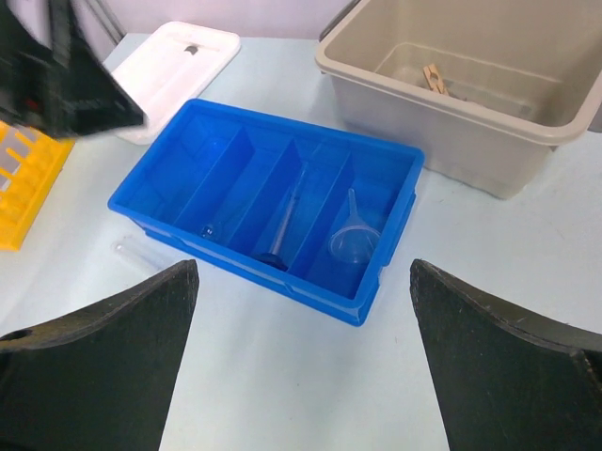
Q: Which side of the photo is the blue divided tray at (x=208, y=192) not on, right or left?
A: Right.
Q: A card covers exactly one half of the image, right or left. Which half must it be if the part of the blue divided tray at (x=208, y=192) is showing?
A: Right.
